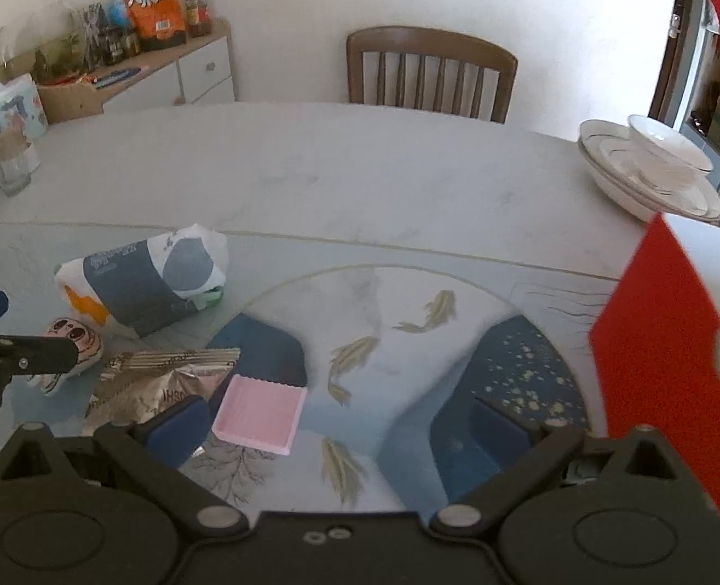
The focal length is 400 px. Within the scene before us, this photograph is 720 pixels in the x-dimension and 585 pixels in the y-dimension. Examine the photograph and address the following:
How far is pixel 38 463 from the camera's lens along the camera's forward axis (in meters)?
0.06

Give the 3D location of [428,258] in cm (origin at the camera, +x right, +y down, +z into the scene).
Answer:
(5.2, -2.6, 31.0)

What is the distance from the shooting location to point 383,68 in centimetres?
101.6

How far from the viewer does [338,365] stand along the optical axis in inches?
9.48

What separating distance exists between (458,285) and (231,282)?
164mm

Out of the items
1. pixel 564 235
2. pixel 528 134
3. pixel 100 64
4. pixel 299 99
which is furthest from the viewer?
pixel 299 99

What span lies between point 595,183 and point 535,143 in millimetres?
101

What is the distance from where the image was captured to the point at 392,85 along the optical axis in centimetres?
104.8

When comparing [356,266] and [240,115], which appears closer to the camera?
[356,266]

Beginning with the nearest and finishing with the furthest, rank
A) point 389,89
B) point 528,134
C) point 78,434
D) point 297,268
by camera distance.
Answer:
point 78,434, point 297,268, point 528,134, point 389,89

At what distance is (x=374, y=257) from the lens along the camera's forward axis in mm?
310

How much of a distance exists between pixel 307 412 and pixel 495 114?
1014 millimetres

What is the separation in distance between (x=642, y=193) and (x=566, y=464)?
0.37m

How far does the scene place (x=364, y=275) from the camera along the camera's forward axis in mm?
295

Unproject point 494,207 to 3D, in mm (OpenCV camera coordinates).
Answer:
(126, -80, 365)

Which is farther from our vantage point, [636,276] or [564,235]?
[564,235]

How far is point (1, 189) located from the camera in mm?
418

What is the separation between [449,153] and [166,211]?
307 millimetres

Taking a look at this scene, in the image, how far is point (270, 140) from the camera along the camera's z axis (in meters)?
0.45

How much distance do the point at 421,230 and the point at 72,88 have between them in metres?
0.70

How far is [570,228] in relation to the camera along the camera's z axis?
348 mm

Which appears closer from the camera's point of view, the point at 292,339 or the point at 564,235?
the point at 292,339

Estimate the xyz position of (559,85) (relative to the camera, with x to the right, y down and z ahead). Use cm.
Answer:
(58.7, -60.3, 97.7)
